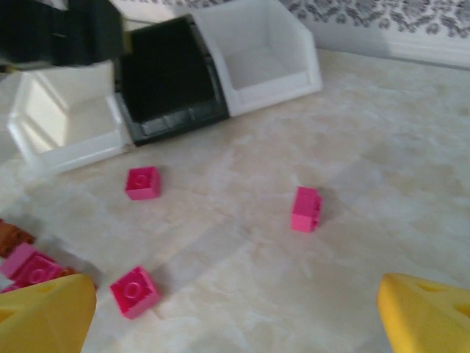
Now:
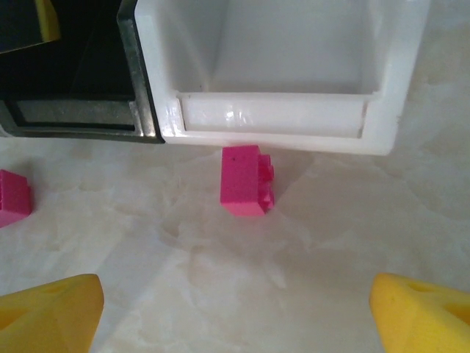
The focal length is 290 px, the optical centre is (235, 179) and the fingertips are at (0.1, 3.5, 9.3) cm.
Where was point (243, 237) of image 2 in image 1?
[291, 245]
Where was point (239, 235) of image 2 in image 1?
[289, 243]
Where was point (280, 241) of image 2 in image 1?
[314, 253]
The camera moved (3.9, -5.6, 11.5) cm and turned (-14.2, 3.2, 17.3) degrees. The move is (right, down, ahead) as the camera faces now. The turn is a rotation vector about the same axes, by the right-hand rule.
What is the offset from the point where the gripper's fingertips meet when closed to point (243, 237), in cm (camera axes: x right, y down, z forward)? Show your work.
In image 1: (291, 245)
Lens distortion: small
With the camera's turn undone = (291, 245) rotated by (14.2, -3.2, -17.3) degrees = (280, 156)
Parallax in y = 156 - 237 = -81 px
Pixels from centre = 156 - 179 = -23 px
Depth = (focal length * move down - pixels from centre * move ahead) / parallax = (290 * (-5.6) - (-23) * 11.5) / (-81) = (-1624 - (-264.5)) / (-81) = -1359.5 / (-81) = 16.8 cm
Right of the camera = (x - centre x) * depth / focal length = (243 - 235) * 16.8 / 290 = 0.5 cm
Down from the camera = (y - centre y) * depth / focal length = (237 - 179) * 16.8 / 290 = 3.4 cm
Offset = (right, down, depth) - fingertips = (0.5, 3.4, 16.8) - (0.1, 3.5, 9.3) = (0.4, -0.1, 7.5) cm
Between the fingers? no
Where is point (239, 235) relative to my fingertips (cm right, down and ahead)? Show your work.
In image 1: (289, 243)
Lens distortion: small
With the camera's turn undone = (289, 243) rotated by (14.2, -3.2, -17.3) degrees = (277, 155)
Parallax in y = 155 - 235 = -80 px
Pixels from centre = 155 - 179 = -24 px
Depth = (focal length * move down - pixels from centre * move ahead) / parallax = (290 * (-5.6) - (-24) * 11.5) / (-80) = (-1624 - (-276)) / (-80) = -1348 / (-80) = 16.9 cm
Right of the camera = (x - centre x) * depth / focal length = (239 - 235) * 16.9 / 290 = 0.2 cm
Down from the camera = (y - centre y) * depth / focal length = (235 - 179) * 16.9 / 290 = 3.3 cm
Offset = (right, down, depth) - fingertips = (0.2, 3.3, 16.9) - (0.1, 3.5, 9.3) = (0.1, -0.2, 7.6) cm
Between the fingers? no
